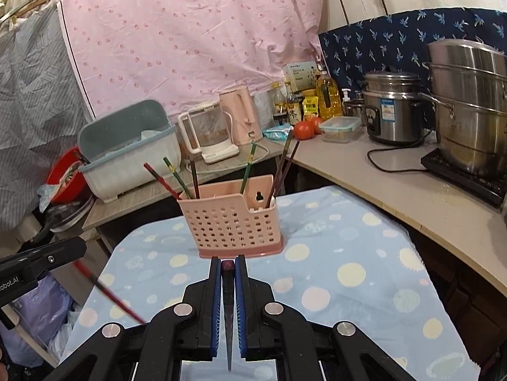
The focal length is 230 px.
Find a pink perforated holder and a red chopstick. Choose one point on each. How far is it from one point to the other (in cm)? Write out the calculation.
Pink perforated holder: at (222, 223), depth ≈ 45.1 cm
Red chopstick: at (159, 179), depth ≈ 43.3 cm
Gap in the image plane ≈ 14.7 cm
Depth gap = 45.1 − 43.3 = 1.8 cm
Distance = √(gap in the image plane² + depth gap²) = √(14.7² + 1.8²) = 14.8 cm
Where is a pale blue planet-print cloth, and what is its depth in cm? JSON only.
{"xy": [347, 263], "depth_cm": 37.9}
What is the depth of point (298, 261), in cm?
42.5
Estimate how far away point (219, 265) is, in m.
0.11
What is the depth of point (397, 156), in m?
0.60
